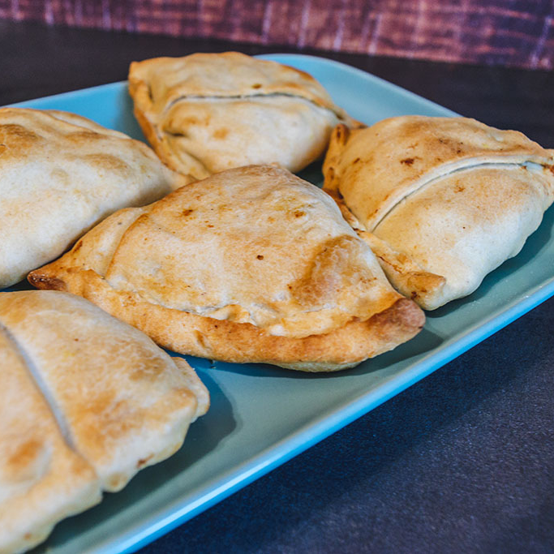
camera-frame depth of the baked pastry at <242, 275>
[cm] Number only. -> 30
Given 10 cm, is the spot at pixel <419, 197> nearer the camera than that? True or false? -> False
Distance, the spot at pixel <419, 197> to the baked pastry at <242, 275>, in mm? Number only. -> 84
